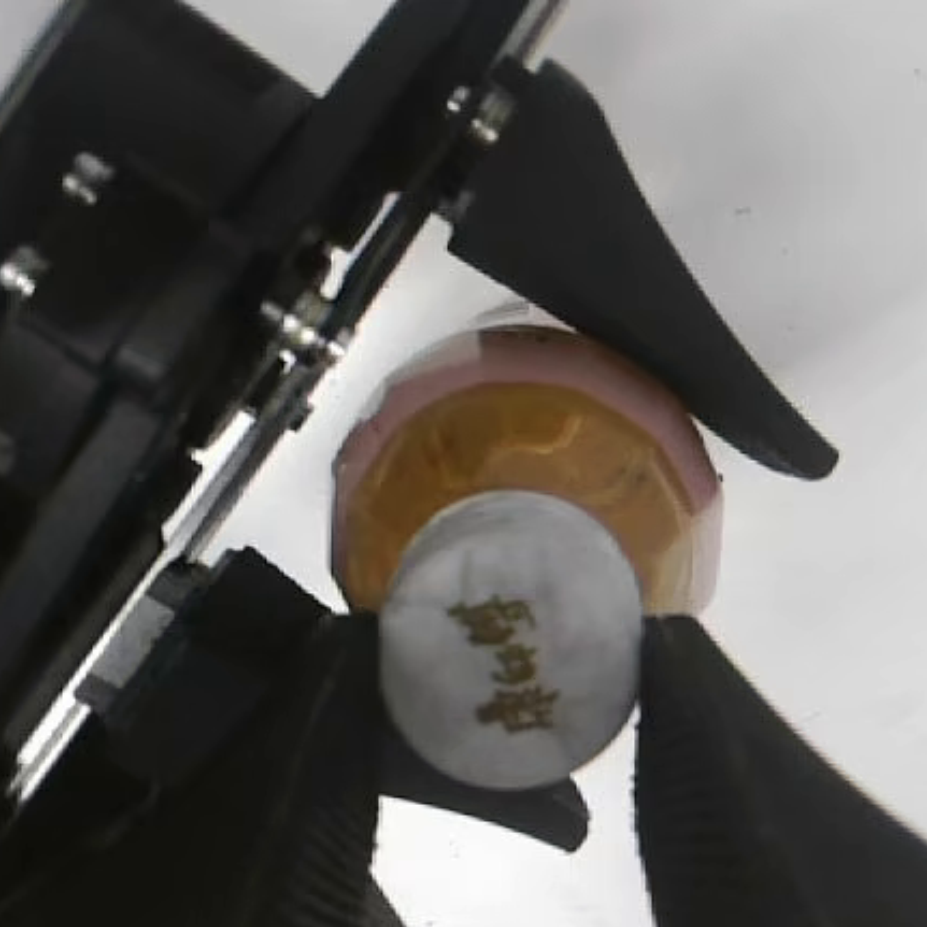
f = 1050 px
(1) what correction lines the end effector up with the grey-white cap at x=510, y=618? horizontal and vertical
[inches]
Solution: 0.0 inches to the left, then 0.6 inches up.
